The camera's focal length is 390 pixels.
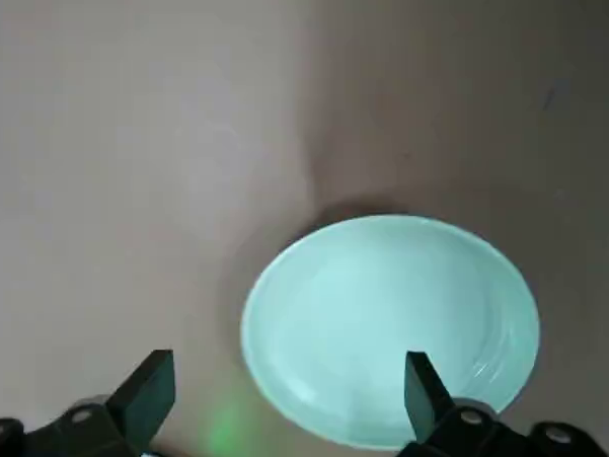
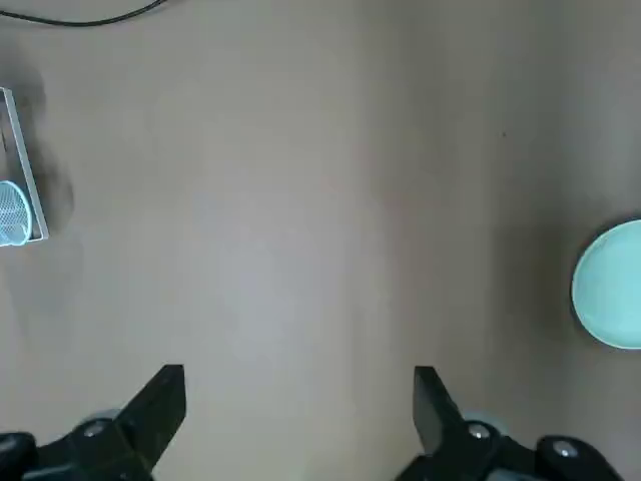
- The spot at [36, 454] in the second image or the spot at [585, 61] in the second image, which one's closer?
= spot at [36, 454] in the second image
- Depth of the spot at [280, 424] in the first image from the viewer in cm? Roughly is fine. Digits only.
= 35
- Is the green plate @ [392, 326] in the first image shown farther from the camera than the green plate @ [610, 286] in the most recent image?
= no
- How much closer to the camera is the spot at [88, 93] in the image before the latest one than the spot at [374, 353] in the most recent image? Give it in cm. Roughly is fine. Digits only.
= 38
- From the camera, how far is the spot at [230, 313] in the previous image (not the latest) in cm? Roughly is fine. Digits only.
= 30
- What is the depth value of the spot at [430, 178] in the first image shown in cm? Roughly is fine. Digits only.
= 24
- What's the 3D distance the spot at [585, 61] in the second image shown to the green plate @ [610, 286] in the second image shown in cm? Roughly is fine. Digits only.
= 34
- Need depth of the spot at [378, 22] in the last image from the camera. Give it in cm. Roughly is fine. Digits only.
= 55
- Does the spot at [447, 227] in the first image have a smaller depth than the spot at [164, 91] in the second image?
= yes
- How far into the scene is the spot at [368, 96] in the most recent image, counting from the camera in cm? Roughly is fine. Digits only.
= 57
